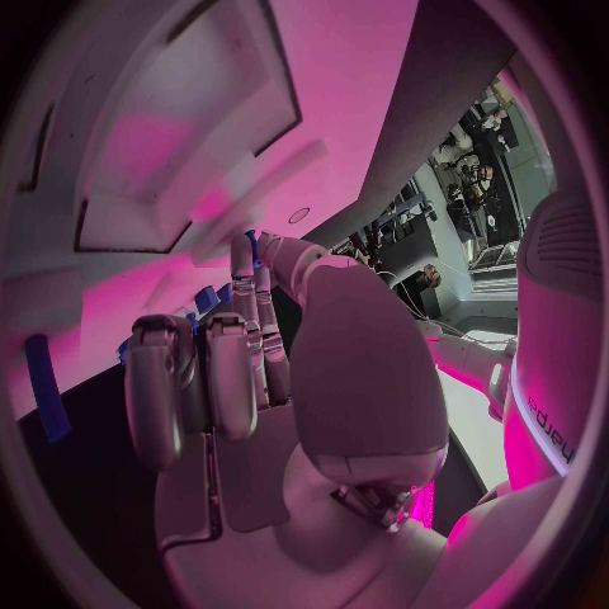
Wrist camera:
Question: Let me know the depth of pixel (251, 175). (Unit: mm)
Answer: 78 mm.

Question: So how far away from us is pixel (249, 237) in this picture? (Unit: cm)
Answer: 11.9 cm.

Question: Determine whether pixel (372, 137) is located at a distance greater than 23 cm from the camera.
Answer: Nope.

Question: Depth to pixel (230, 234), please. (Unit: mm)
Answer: 105 mm.

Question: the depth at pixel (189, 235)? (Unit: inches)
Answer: 3.4 in.

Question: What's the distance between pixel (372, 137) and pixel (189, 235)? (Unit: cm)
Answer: 13.7 cm.

